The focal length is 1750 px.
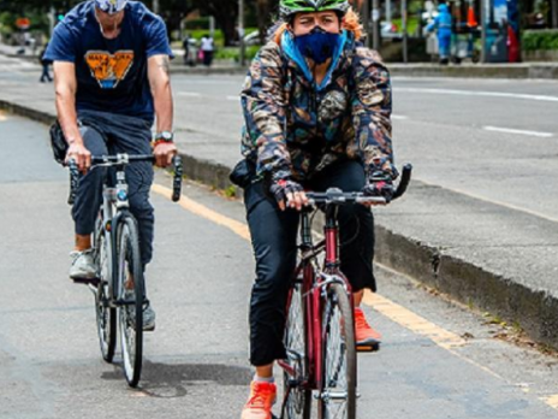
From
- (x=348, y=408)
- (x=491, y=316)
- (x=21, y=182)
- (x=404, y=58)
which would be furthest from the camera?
(x=404, y=58)

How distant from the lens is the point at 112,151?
7827 millimetres

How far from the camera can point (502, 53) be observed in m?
42.8

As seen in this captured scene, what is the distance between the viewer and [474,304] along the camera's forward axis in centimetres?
857

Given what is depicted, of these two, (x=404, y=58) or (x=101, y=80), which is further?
(x=404, y=58)

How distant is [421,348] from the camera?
7.64m

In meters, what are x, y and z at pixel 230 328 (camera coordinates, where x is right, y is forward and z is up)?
(-0.23, 8.27, -0.56)

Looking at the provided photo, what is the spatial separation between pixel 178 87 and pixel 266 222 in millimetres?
35226

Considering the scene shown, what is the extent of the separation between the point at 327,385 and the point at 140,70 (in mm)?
2865

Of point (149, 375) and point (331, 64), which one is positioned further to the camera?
point (149, 375)

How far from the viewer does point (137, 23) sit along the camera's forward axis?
7651 mm

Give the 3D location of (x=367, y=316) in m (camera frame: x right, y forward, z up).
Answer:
(0.43, 8.49, -0.52)

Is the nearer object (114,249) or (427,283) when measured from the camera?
(114,249)

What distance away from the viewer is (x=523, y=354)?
7473 millimetres

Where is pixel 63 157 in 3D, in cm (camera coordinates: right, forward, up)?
(-96, 777, 23)

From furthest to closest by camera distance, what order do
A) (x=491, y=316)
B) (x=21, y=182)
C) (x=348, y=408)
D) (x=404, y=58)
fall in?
1. (x=404, y=58)
2. (x=21, y=182)
3. (x=491, y=316)
4. (x=348, y=408)

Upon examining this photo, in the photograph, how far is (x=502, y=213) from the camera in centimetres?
1103

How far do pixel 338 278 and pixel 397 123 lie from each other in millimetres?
17558

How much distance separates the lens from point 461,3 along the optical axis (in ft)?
199

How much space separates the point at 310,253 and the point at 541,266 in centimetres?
310

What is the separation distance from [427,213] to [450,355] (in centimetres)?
355

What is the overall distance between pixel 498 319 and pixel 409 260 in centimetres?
148

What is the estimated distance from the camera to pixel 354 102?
19.0 feet
